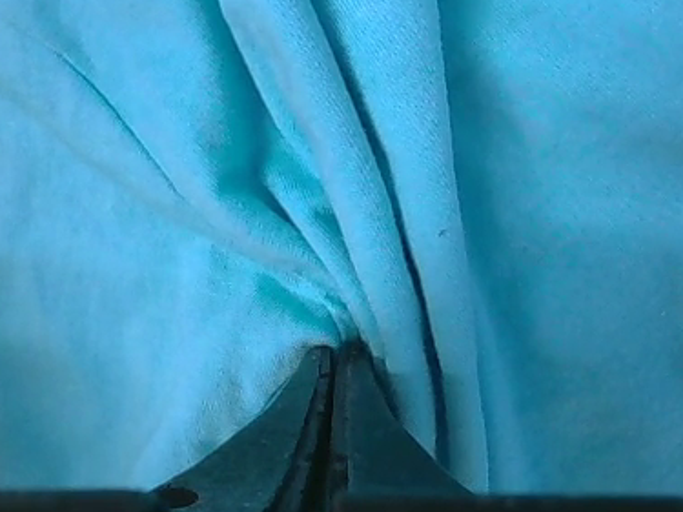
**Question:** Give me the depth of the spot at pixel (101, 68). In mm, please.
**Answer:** Approximately 143 mm.

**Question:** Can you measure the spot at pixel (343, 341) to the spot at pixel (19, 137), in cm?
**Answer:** Approximately 8.4 cm.

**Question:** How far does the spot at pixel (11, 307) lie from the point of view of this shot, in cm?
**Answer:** Approximately 17.2 cm.

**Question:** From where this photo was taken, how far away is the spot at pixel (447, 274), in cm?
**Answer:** Approximately 12.5 cm.

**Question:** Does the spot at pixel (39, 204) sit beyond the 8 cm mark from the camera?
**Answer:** Yep.

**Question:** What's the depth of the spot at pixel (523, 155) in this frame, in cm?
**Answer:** Approximately 12.5 cm.

